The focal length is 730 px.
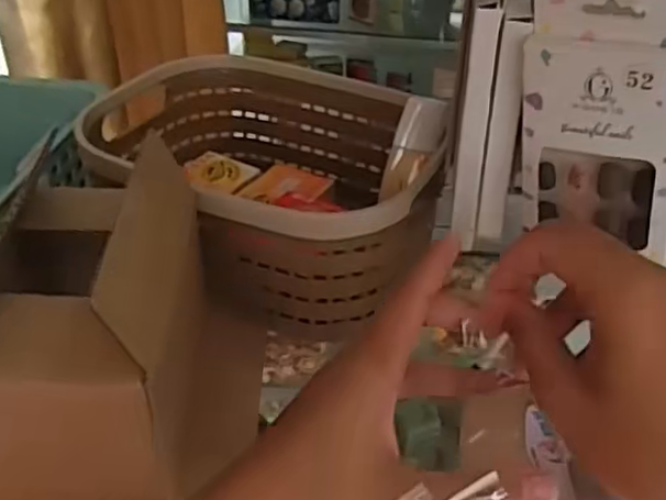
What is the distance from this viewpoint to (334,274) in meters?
0.402

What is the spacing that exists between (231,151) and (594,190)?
308 millimetres

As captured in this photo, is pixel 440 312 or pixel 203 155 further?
pixel 203 155

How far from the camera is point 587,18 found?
0.956 feet

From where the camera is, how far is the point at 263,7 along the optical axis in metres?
1.797

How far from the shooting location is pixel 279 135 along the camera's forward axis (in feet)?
1.805

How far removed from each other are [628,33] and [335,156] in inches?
10.92

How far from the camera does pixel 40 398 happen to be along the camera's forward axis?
1.157 ft

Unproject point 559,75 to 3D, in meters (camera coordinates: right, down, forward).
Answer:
(0.096, -0.074, 0.299)

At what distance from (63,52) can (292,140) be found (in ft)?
2.295

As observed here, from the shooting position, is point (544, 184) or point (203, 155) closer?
point (544, 184)

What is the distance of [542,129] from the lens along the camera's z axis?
31.5 cm

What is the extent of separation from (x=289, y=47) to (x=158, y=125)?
4.783 feet

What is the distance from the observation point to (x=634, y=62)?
0.918 feet

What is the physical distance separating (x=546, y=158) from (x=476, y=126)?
0.036 meters

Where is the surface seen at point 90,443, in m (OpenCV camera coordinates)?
(-0.118, 0.094, 0.375)

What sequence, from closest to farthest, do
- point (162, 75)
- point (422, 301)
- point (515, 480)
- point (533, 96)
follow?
point (515, 480) → point (422, 301) → point (533, 96) → point (162, 75)

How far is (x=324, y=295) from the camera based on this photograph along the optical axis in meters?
0.411

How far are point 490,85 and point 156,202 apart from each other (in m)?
0.160

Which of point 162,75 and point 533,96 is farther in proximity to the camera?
point 162,75

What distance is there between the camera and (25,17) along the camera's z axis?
41.97 inches

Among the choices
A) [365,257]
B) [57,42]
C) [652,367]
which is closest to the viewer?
[652,367]

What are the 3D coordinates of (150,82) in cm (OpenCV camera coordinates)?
(-12.1, -11.2, 49.6)
